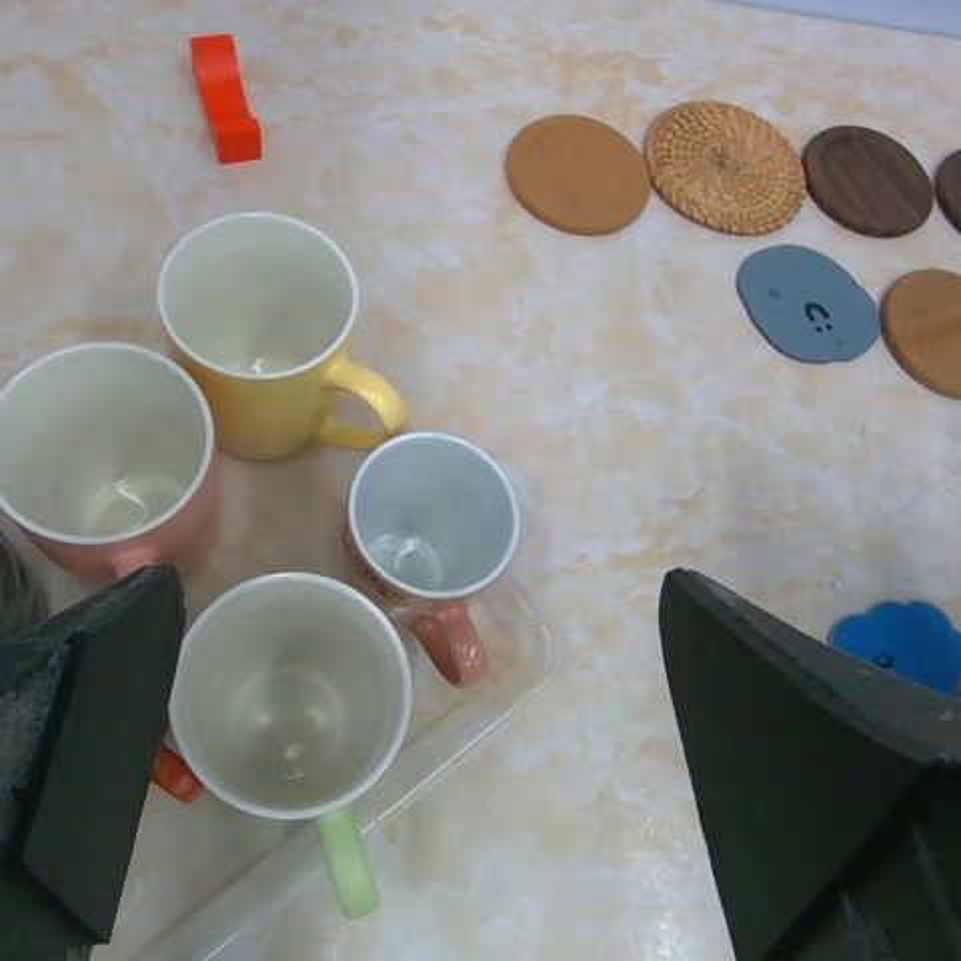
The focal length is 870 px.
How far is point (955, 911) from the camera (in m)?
0.067
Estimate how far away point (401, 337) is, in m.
0.471
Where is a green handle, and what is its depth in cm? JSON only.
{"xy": [339, 831], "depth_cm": 28.6}
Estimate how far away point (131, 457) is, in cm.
40.1
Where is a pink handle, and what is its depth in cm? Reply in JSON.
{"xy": [445, 629], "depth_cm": 34.2}
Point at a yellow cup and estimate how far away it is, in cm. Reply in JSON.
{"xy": [255, 279], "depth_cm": 38.9}
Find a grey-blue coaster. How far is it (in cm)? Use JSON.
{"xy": [809, 305], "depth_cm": 51.8}
